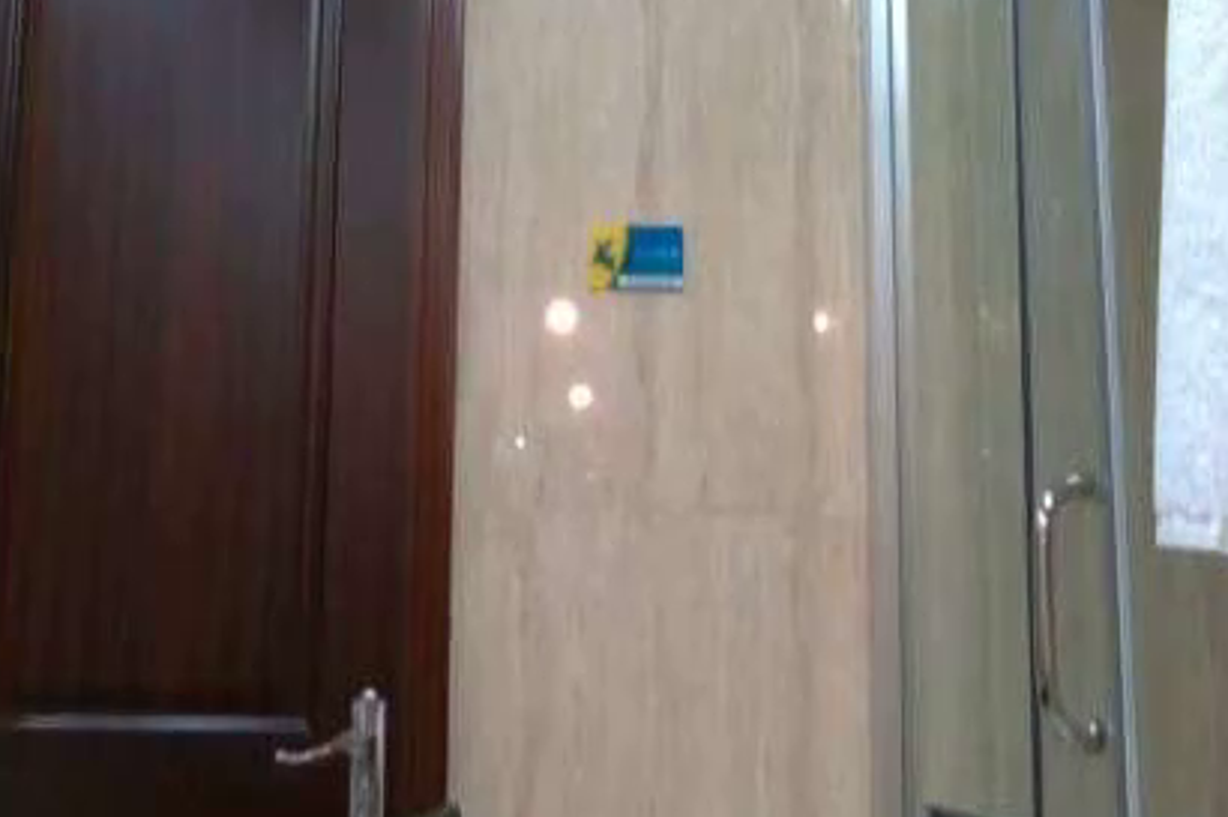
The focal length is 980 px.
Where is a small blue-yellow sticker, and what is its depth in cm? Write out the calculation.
Position in the image: (630, 255)
Endpoints: (591, 258), (684, 258)
Span in the image = 684 - 591 = 93 px
True span ≈ 11.3 cm
Distance from the camera = focal length × true span / span in the image = 980 × 11.3 / 93 = 119.1 cm
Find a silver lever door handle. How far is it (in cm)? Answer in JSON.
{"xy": [1076, 489], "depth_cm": 74.3}
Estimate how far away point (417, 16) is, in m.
1.203
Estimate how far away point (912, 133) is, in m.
1.176
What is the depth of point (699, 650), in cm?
114.3
